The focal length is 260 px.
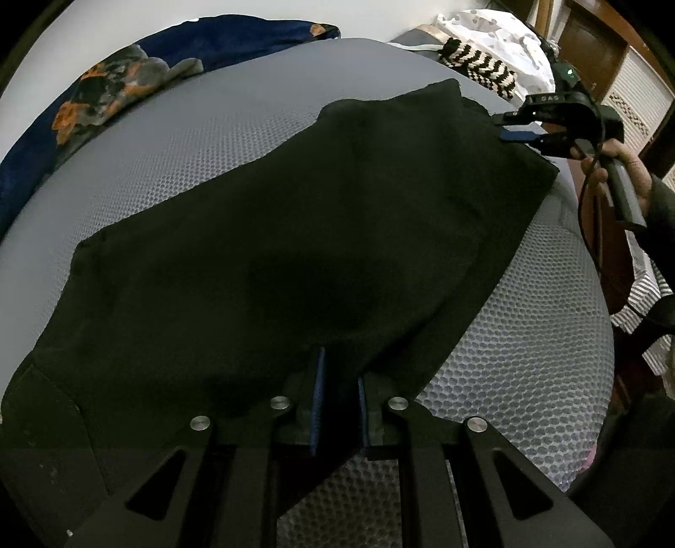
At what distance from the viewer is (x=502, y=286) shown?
16.8cm

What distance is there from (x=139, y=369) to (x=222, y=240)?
96 millimetres

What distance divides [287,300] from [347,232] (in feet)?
0.181

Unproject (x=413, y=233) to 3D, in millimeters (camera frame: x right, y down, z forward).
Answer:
(50, -33, 164)

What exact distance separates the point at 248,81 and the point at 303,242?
327 millimetres

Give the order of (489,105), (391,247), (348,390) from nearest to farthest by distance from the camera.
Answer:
(348,390), (391,247), (489,105)

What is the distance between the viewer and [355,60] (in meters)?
0.353

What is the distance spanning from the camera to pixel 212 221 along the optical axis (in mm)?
155

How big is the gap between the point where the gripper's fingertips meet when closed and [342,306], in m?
0.024

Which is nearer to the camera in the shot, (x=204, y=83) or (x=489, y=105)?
(x=204, y=83)

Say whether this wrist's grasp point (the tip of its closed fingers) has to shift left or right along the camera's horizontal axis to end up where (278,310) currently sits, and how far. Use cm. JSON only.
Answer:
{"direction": "left", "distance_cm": 3.2}

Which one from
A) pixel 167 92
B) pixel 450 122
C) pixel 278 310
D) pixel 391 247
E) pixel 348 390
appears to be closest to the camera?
pixel 348 390

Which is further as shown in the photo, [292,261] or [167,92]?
[167,92]

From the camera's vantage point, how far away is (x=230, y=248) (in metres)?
0.148

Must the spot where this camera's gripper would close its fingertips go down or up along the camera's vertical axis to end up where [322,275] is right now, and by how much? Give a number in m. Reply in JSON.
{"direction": "up", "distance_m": 0.039}

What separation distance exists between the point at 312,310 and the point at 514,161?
0.274 metres

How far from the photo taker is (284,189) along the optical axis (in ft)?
0.549

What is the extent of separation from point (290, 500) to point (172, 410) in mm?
80

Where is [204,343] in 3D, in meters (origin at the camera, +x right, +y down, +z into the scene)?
(-0.072, 0.032, 0.124)

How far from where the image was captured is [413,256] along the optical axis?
0.156 m

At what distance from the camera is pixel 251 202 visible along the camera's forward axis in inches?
6.34

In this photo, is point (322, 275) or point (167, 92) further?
point (167, 92)

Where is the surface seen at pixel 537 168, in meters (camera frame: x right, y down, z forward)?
(0.248, -0.144, 0.228)

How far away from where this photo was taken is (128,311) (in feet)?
0.417

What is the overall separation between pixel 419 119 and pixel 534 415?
0.288 metres

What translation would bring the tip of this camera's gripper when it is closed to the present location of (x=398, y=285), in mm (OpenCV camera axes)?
(34, -34, 15)

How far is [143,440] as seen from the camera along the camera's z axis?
0.316 feet
